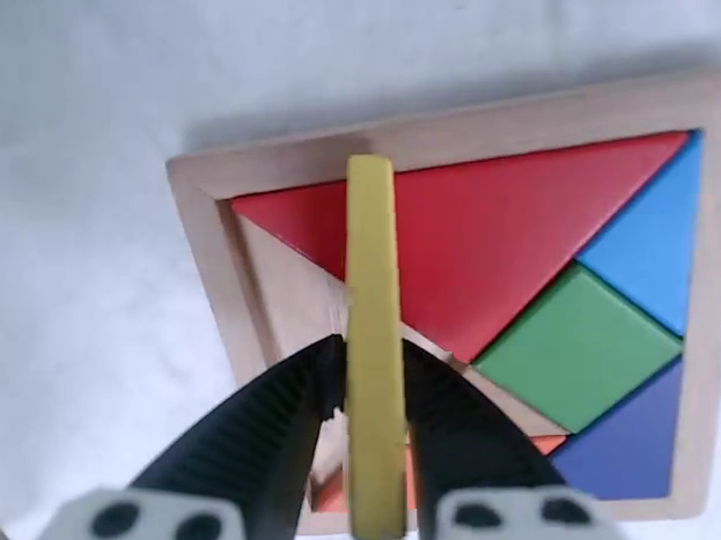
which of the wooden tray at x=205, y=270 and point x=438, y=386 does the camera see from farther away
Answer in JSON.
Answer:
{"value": "wooden tray at x=205, y=270"}
